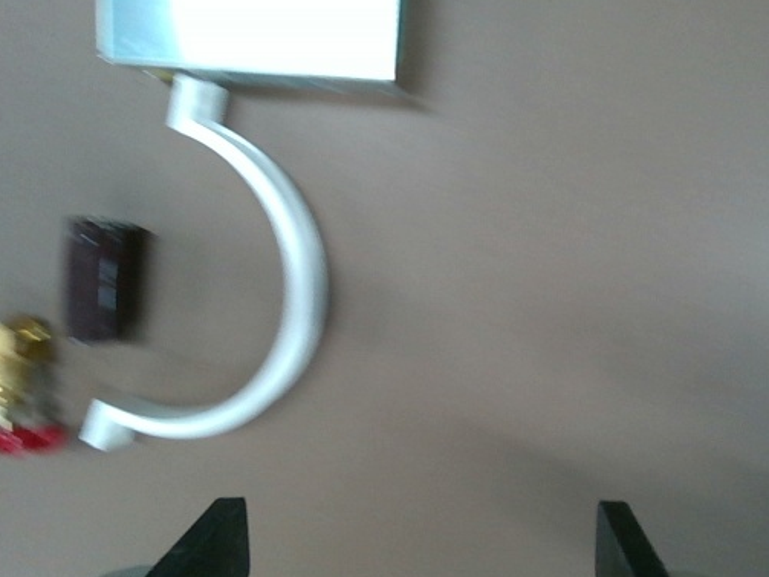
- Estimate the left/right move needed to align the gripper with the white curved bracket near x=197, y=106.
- 11.3 cm left
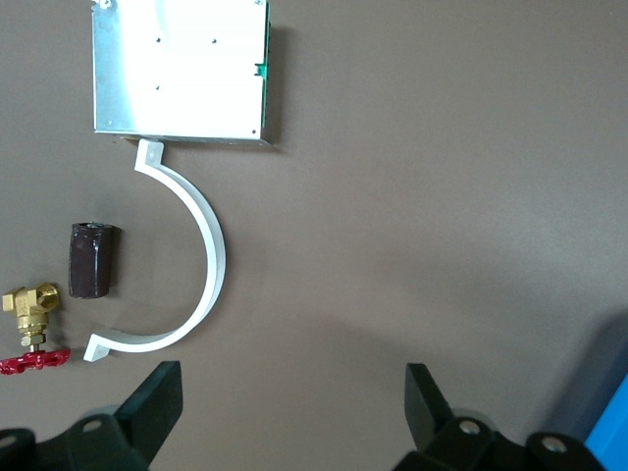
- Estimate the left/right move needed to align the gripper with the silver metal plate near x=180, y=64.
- 8.9 cm left
